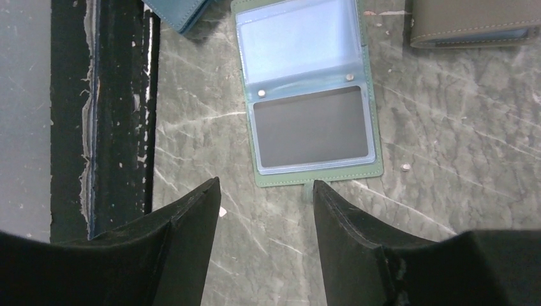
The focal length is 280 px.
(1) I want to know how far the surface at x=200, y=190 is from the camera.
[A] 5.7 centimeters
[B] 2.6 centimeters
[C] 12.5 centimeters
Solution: C
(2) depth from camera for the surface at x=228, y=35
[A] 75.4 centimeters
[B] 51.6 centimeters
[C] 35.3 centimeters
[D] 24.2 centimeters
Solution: D
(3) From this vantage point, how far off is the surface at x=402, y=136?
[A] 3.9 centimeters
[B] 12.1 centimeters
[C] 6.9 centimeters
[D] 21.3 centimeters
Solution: D
